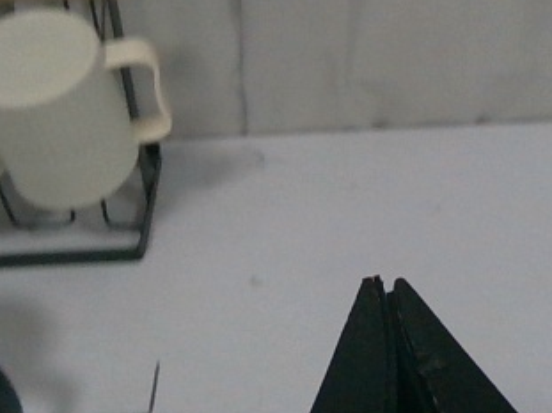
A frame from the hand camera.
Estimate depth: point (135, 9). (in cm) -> 50.8 cm.
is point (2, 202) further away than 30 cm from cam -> Yes.
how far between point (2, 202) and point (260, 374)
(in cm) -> 23.8 cm.
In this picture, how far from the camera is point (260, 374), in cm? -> 40.9 cm.
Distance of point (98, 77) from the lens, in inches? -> 15.2 in.
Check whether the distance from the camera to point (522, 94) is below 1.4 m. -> Yes.
